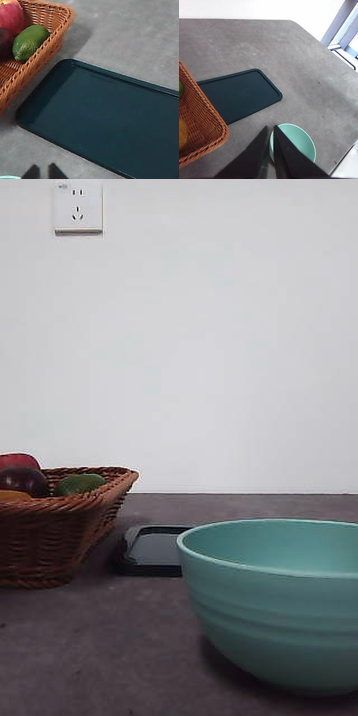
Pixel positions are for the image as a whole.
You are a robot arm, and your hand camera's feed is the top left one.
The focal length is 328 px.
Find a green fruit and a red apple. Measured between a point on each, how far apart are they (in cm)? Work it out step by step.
Green fruit: pixel (30, 40), depth ≈ 56.3 cm
Red apple: pixel (6, 14), depth ≈ 60.7 cm
Offset across the image ≈ 7.2 cm
Depth offset = 60.7 - 56.3 = 4.4 cm
Total distance = √(offset across the image² + depth offset²) = √(7.2² + 4.4²) = 8.4 cm
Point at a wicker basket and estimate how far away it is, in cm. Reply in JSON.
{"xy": [44, 52], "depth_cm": 53.2}
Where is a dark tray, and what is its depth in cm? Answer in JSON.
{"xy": [117, 123], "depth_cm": 48.0}
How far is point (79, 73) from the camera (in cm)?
56.3
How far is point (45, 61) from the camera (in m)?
0.581
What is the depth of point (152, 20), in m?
0.630
